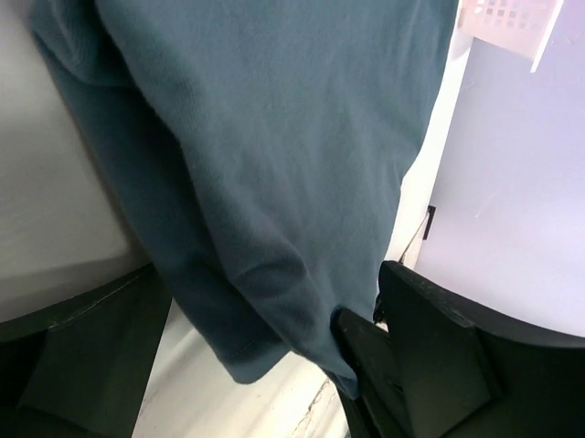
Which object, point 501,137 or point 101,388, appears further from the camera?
point 501,137

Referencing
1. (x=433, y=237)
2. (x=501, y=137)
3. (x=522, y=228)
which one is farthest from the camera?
(x=433, y=237)

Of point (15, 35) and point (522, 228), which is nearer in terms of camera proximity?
point (15, 35)

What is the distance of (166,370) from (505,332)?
0.150 meters

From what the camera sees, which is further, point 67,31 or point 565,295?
point 565,295

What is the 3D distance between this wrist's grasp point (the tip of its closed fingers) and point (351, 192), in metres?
0.067

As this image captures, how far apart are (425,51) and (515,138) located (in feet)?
1.948

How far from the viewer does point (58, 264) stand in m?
0.106

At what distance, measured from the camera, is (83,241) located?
0.110 metres

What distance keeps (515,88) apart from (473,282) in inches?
18.63

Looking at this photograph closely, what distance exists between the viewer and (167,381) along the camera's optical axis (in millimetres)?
174

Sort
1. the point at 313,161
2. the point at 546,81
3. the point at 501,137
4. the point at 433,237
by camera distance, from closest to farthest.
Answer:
1. the point at 313,161
2. the point at 546,81
3. the point at 501,137
4. the point at 433,237

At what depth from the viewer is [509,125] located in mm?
685

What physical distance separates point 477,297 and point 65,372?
100.7 centimetres

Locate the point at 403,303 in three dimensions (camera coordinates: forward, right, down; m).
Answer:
(0.118, 0.038, 0.026)

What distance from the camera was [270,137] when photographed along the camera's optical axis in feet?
0.417

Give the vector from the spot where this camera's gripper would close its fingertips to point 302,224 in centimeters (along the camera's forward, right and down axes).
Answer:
(1.0, 1.1, -1.7)

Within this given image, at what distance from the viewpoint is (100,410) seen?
0.093 meters

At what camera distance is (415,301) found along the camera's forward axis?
0.354 ft

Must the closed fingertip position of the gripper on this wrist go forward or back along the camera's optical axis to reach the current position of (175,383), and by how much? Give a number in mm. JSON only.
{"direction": "forward", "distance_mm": 30}

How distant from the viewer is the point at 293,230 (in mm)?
151

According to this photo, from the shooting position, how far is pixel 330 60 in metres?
0.152

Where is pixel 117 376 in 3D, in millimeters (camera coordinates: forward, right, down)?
(103, -50, 44)

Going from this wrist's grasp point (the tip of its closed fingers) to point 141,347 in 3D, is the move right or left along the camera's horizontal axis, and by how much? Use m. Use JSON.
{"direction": "left", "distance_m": 0.044}

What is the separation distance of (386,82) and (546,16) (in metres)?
0.305

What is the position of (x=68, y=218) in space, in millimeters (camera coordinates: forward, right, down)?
(103, -64, -2)

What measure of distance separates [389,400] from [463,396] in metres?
0.073
